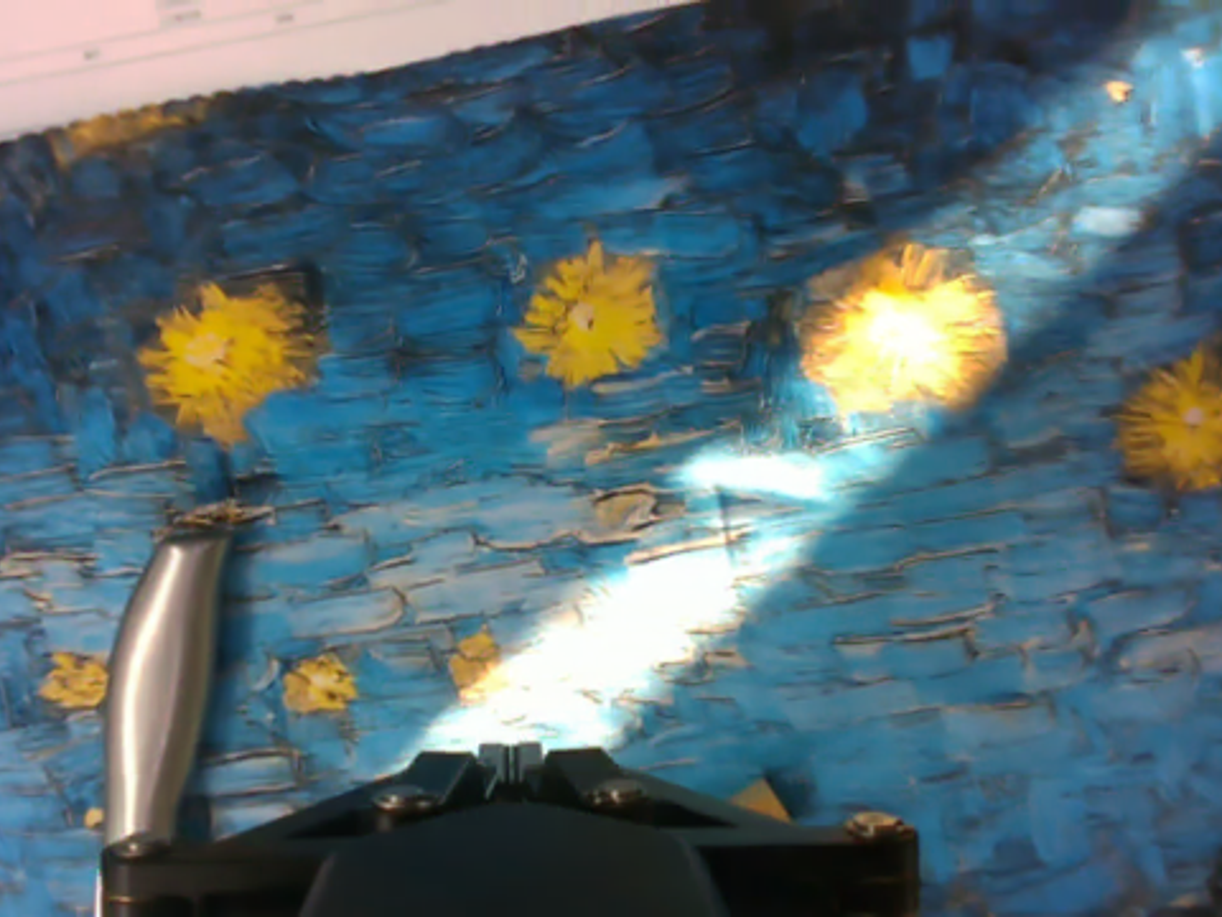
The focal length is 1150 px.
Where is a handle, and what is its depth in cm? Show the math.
Position in the image: (161, 661)
Edges: (110, 679), (208, 693)
Apparent size = sqrt((208 - 110)**2 + (693 - 679)**2) = 99 px
Physical size ~ 3.1 cm
Distance from the camera = focal length * physical size / apparent size = 1150 * 3.1 / 99 = 36.0 cm
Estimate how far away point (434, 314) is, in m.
0.38
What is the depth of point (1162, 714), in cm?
40.0
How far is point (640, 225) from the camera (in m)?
0.38
